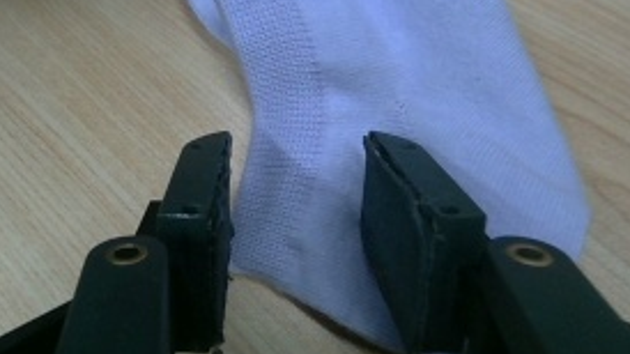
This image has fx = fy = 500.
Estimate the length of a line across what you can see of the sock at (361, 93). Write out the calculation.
Actual size ~ 5.4 cm
Edges: (254, 138), (516, 31)
Apparent size = sqrt((516 - 254)**2 + (138 - 31)**2) = 283 px
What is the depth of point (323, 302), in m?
0.104
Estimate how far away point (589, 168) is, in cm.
11.2
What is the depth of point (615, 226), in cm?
10.6
